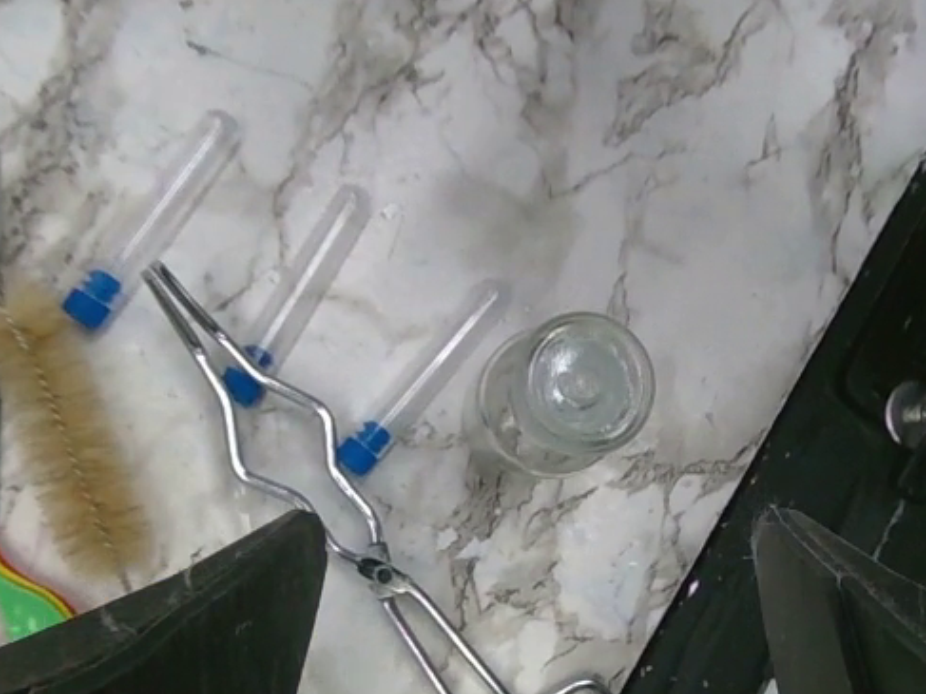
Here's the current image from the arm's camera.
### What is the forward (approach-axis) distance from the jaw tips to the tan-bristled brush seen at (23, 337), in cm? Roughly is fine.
9 cm

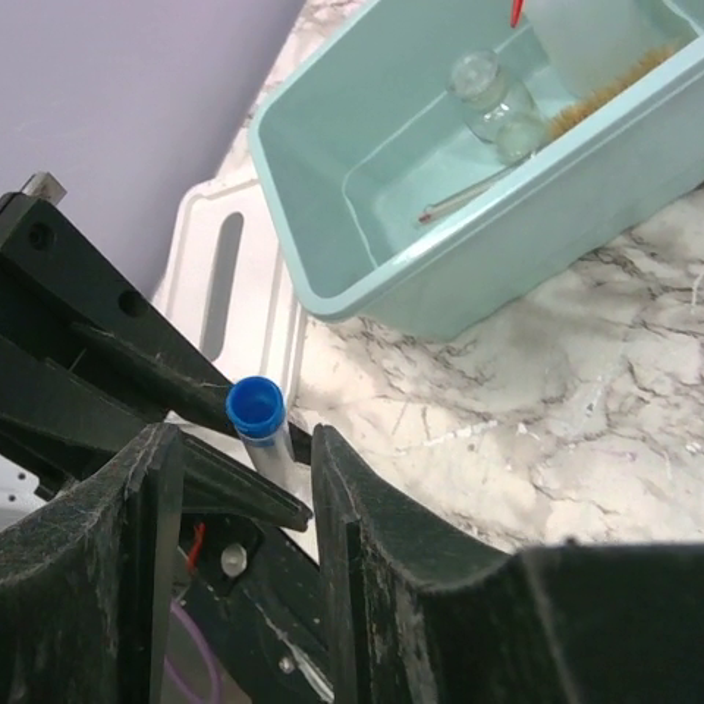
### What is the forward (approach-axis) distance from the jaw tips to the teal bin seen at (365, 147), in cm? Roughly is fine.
40 cm

